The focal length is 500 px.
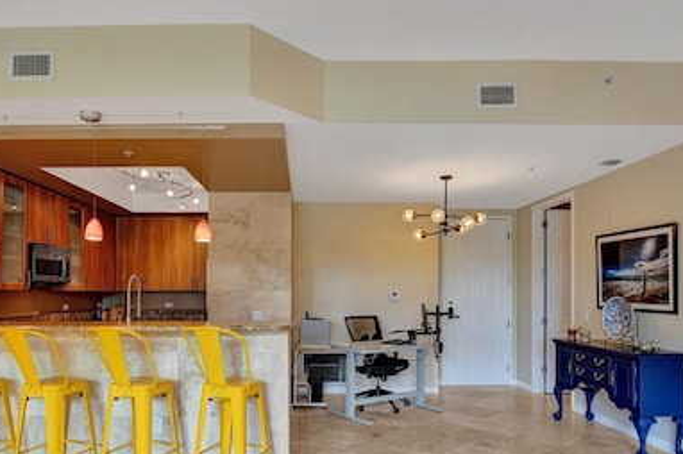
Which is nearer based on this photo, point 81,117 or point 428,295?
point 81,117

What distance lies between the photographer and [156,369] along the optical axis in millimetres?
3306

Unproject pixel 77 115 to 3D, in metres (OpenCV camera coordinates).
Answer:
(-1.78, -0.74, 3.32)

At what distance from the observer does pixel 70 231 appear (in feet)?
19.1

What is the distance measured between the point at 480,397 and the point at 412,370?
2.88ft

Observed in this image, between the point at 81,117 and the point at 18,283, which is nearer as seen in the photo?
the point at 81,117

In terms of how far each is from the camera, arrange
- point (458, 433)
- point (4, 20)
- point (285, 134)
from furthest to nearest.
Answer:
1. point (458, 433)
2. point (285, 134)
3. point (4, 20)

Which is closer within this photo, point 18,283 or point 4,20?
point 4,20

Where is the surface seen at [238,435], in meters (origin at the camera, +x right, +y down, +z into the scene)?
(-0.62, 1.25, 2.84)

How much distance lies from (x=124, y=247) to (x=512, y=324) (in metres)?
5.68

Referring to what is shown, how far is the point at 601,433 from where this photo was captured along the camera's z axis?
4.67 metres

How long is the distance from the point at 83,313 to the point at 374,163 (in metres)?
4.82

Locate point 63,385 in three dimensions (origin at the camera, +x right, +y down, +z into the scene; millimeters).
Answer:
(-1721, 978, 2882)

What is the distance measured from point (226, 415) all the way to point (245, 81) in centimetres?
208

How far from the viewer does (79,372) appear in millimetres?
3276

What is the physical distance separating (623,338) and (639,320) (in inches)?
9.9

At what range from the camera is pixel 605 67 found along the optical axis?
374 centimetres

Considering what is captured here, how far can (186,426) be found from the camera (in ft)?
10.8

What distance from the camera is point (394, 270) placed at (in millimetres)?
6628

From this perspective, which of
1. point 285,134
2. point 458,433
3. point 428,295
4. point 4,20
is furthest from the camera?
point 428,295

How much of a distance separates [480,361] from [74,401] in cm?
523

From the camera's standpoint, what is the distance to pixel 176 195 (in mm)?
6597

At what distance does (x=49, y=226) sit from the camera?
530cm
